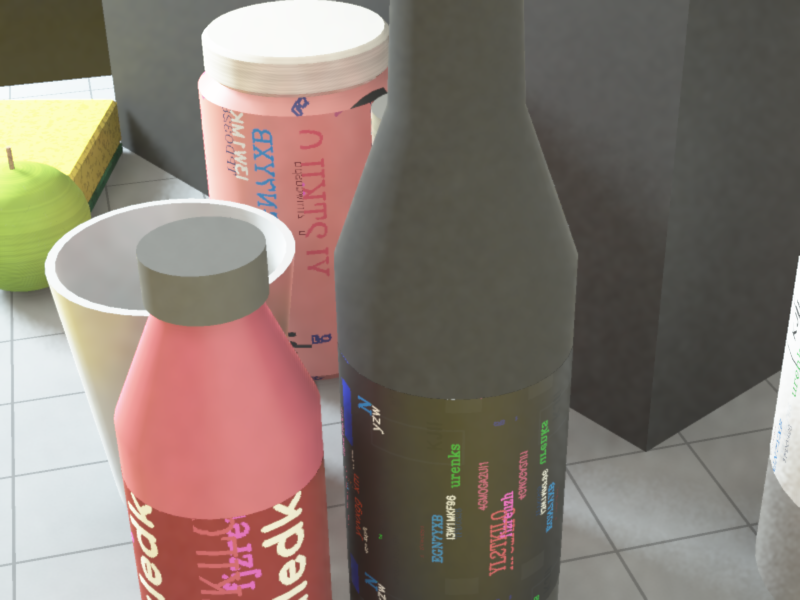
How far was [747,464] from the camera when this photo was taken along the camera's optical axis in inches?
18.55

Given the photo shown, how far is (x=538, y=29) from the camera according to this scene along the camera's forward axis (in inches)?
17.61

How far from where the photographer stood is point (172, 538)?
0.32m

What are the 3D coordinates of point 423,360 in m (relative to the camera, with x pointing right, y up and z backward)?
(0.005, -0.014, -0.303)

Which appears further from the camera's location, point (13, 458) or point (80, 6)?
point (80, 6)

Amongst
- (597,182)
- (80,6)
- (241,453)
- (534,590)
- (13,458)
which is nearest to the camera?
(241,453)

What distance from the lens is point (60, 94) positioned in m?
0.80

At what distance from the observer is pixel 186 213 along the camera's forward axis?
1.500ft

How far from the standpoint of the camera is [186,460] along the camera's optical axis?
304 mm

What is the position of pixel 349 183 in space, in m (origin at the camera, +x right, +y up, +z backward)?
(-0.018, 0.043, -0.478)

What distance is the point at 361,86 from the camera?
1.544 feet

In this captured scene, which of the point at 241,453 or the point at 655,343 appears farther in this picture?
the point at 655,343

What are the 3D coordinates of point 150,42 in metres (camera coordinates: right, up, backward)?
(-0.127, 0.131, -0.664)

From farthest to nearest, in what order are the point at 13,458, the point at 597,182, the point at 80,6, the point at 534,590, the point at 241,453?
1. the point at 80,6
2. the point at 13,458
3. the point at 597,182
4. the point at 534,590
5. the point at 241,453

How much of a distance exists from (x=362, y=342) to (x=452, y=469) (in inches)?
1.51

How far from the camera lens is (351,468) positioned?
339mm

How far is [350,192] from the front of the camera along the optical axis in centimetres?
48.0

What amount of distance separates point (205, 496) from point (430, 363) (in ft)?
0.20

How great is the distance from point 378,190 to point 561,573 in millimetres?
177

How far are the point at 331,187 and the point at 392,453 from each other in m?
0.17

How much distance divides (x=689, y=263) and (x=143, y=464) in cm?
21.9

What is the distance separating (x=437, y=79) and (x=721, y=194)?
19.2 centimetres

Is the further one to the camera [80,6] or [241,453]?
[80,6]
